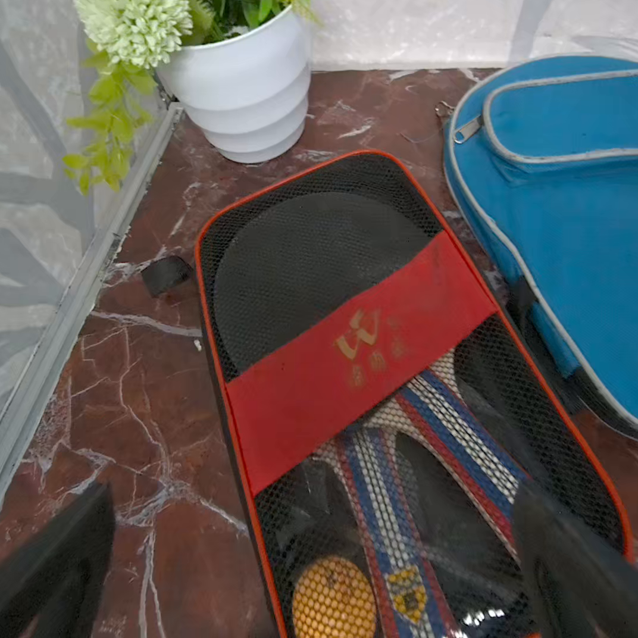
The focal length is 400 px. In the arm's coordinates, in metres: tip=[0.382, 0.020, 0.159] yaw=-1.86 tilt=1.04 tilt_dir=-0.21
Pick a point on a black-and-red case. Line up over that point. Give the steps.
Black-and-red case: pixel (362, 344)
Going straight down, the gripper lands at: (345, 529)
Error right in the picture ≈ 0.014 m
Error up in the picture ≈ 0.087 m
Picture right, in the arm's axes = (cos(yaw), sin(yaw)) = (cos(-1.86), sin(-1.86)) = (-0.285, -0.958)
Picture up, in the arm's axes = (-sin(yaw), cos(yaw)) = (0.958, -0.285)
Move = error right · picture right + error up · picture up = 0.014 · (-0.285, -0.958) + 0.087 · (0.958, -0.285) = (0.079, -0.038) m
Goal = tip + move = (0.382, 0.020) + (0.079, -0.038) = (0.461, -0.018) m
Distance to move = √(0.079² + (-0.038)²) = 0.088 m
Lined up before the move (within 0.02 m)? 0.088 ≥ 0.02, so no
